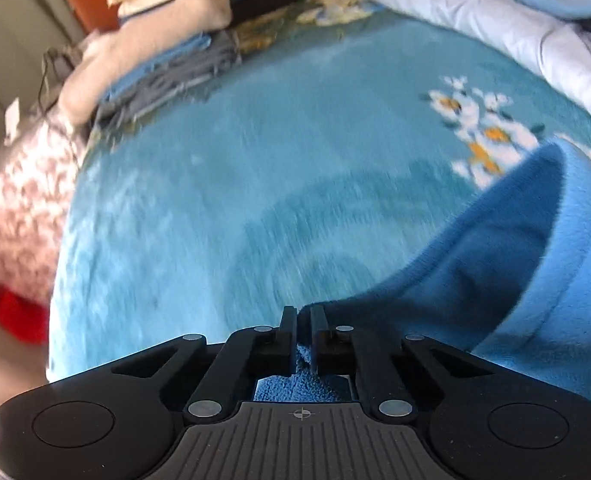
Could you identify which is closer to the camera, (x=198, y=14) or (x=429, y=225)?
(x=429, y=225)

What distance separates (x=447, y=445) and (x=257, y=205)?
245 millimetres

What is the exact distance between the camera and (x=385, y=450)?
45 mm

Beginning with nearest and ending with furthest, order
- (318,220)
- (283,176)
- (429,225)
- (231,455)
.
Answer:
(231,455) → (429,225) → (318,220) → (283,176)

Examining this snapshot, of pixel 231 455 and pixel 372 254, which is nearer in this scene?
pixel 231 455

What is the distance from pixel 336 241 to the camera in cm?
22.9

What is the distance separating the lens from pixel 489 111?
262 millimetres

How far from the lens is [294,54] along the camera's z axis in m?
0.438

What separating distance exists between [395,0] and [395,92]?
28.4 centimetres

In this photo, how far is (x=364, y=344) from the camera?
8.7cm

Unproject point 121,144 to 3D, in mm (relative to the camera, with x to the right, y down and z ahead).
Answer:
(-271, -147, 432)

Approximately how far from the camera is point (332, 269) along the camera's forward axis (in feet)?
0.713

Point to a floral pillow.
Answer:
(8,204)

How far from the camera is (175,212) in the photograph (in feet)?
0.984

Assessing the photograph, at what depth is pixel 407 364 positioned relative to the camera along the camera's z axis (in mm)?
79

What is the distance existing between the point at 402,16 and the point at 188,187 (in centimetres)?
45.9

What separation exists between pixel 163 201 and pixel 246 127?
0.124m

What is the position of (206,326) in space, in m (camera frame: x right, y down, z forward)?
(-0.064, 0.062, 0.220)
